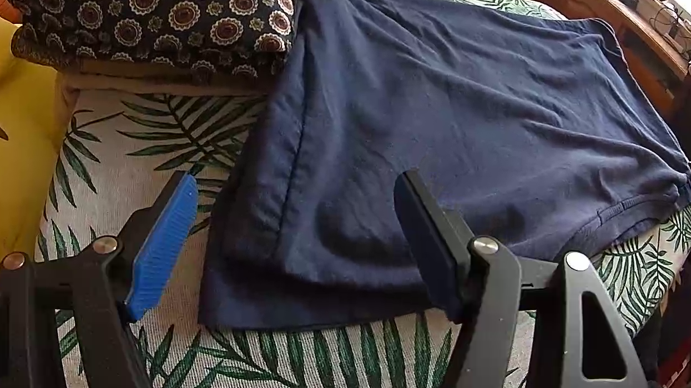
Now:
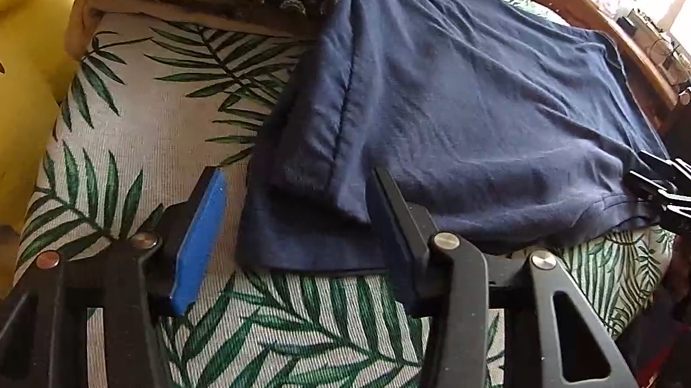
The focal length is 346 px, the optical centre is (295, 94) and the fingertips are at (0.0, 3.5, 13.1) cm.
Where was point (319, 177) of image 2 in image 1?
[266, 246]
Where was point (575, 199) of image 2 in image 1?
[558, 228]
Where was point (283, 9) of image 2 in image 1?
[235, 74]
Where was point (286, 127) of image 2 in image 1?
[234, 203]
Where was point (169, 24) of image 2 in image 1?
[138, 96]
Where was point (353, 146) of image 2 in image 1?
[301, 211]
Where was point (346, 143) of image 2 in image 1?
[292, 210]
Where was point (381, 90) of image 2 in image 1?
[338, 143]
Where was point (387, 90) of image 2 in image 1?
[346, 140]
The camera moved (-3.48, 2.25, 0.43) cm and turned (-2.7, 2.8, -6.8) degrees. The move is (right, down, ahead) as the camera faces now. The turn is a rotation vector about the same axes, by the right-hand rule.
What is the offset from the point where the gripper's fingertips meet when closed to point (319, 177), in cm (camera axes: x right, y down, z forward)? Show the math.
In image 1: (266, 246)
Lens distortion: small
Corrected for the turn = (266, 246) rotated by (2.7, -2.8, 6.8) degrees = (233, 222)
Parallax in x = 233 − 319 = -86 px
Pixels from centre = 233 − 295 = -62 px
Depth = (focal length × move right − pixels from centre × move ahead) ÷ parallax = (346 × (-3.48) − (-62) × 0.43) ÷ (-86) = (-1204.08 − (-26.66)) ÷ (-86) = -1177.42 ÷ (-86) = 13.7 cm
Right of the camera = (x − centre x) × depth ÷ focal length = (319 − 295) × 13.7 ÷ 346 = 1.0 cm
Down from the camera = (y − centre y) × depth ÷ focal length = (177 − 94) × 13.7 ÷ 346 = 3.3 cm
Offset = (right, down, depth) − fingertips = (1.0, 3.3, 13.7) − (0.0, 3.5, 13.1) = (1.0, -0.2, 0.6) cm
Would the fingertips close on that exact spot? maybe
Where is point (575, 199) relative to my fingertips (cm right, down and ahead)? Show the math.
In image 1: (558, 228)
Lens distortion: too large to triangulate
Depth ≈ 14.1 cm
Right of the camera ≈ 16.0 cm
Down from the camera ≈ 6.0 cm
Offset = (right, down, depth) − fingertips = (16.0, 6.0, 14.1) − (0.0, 3.5, 13.1) = (16.0, 2.5, 1.0) cm
Would the fingertips close on that exact spot? no
